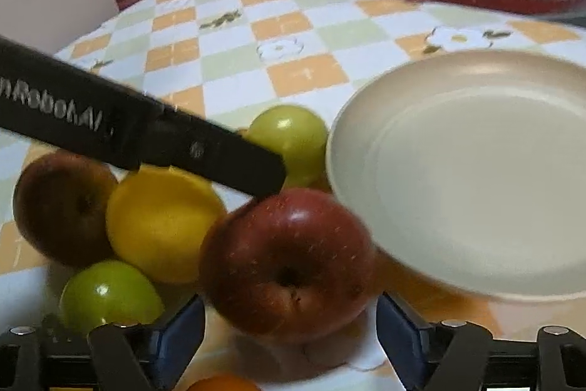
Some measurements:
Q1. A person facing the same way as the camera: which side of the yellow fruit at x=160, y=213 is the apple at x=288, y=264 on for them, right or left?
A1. right

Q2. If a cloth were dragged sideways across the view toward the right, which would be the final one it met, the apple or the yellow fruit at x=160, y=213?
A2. the apple

